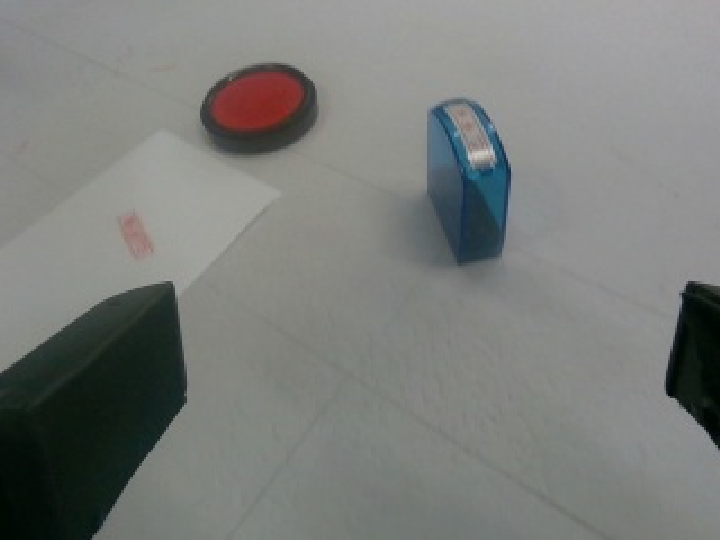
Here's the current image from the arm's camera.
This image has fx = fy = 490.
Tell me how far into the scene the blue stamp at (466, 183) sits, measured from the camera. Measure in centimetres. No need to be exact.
18 cm
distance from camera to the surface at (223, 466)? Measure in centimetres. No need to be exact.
19 cm
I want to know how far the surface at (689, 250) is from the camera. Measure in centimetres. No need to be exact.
21 cm
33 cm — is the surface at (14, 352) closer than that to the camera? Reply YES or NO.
YES
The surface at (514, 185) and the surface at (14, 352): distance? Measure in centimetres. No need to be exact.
25 cm
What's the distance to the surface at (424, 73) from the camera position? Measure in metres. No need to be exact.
0.31 m
